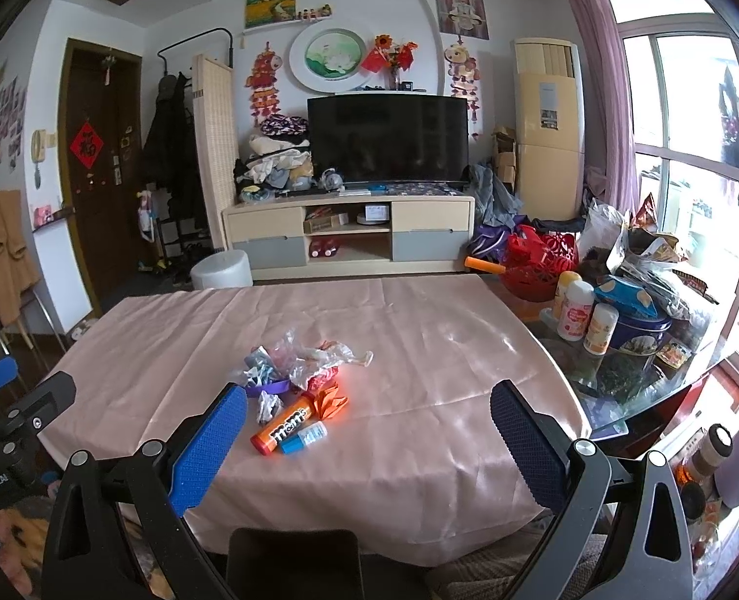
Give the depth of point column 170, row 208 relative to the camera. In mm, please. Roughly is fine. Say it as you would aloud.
One thousand eight hundred thirty-one millimetres
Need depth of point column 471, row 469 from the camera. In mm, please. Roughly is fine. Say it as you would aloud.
Two hundred seventy-nine millimetres
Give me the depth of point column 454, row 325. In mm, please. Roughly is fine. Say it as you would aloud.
Five hundred thirty-two millimetres
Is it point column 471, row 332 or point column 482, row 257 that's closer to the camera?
Point column 471, row 332
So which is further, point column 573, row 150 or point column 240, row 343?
Point column 573, row 150
